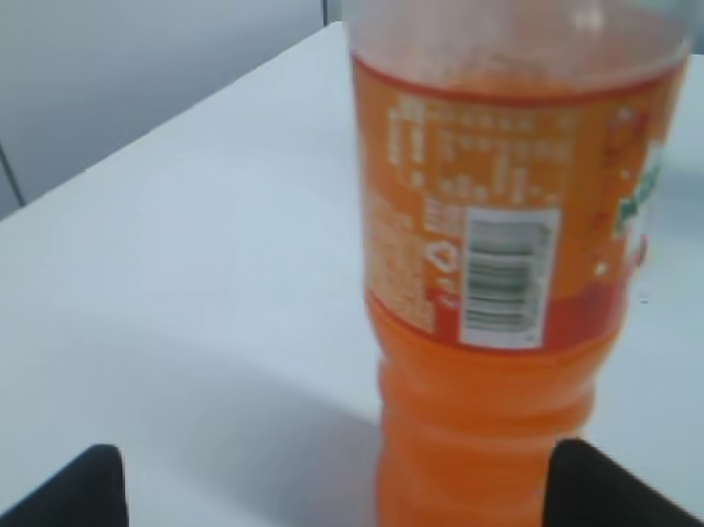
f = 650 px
1. How far forward along the tool axis does the bottle at (481, 453) sit relative to the gripper's fingertips?
[A] 68 millimetres [B] 23 millimetres [C] 13 millimetres [D] 39 millimetres
D
2. Right or left: which way to slide the gripper toward the bottle at (481, 453)?
[A] right [B] left
A
